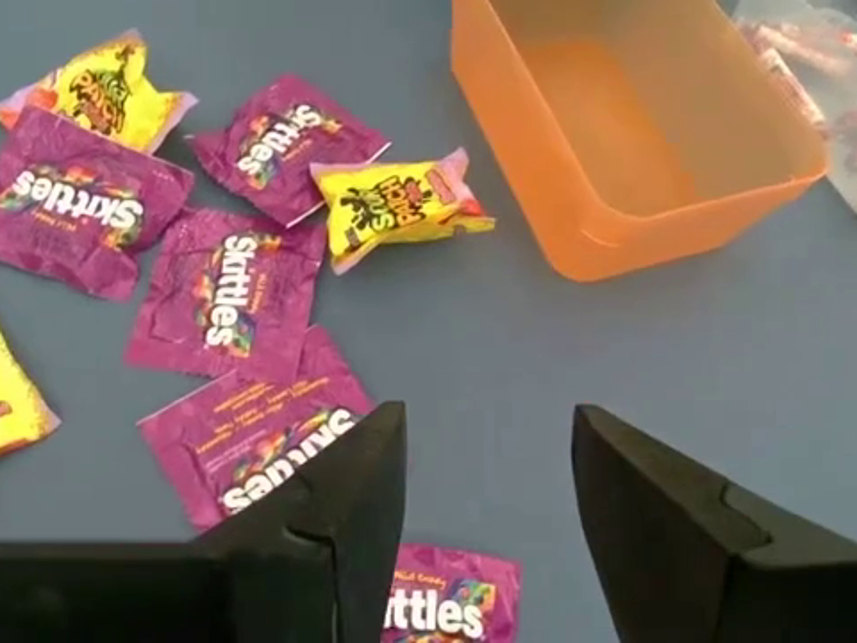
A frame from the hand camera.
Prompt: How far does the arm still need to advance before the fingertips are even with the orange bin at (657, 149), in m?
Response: 0.255 meters from the fingertips.

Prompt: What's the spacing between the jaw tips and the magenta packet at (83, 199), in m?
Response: roughly 0.234 meters

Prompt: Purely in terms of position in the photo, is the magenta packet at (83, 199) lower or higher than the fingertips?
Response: The magenta packet at (83, 199) is higher in the photo.

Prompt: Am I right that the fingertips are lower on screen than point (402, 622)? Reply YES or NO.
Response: NO.

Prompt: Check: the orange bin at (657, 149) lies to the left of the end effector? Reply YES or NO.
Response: NO

